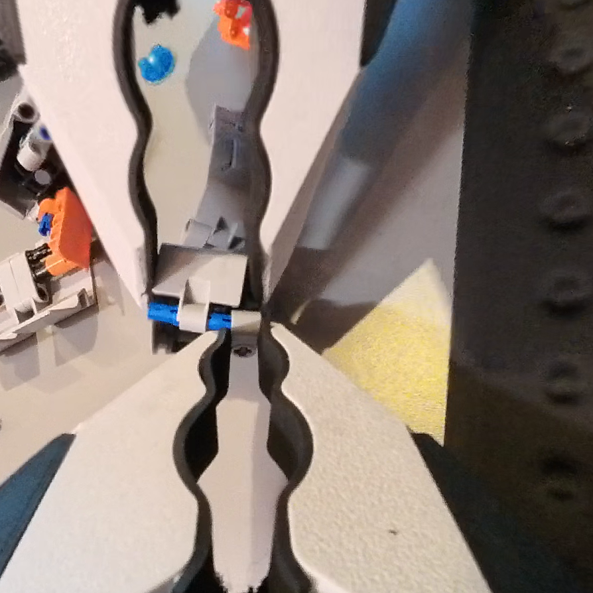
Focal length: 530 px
[INFO] front-most of pixel <451, 534>, pixel <298, 111>: pixel <451, 534>
[INFO] 3D distance between pixel <451, 534> and pixel <138, 188>: 10cm
[INFO] pixel <203, 87>-pixel <157, 263> closer to camera: pixel <157, 263>
[INFO] camera depth of pixel <138, 188>: 13cm
[INFO] dist pixel <254, 253> to pixel <91, 333>: 10cm
[INFO] depth at pixel <91, 333>: 20cm
[INFO] distance from camera to pixel <254, 253>: 14cm
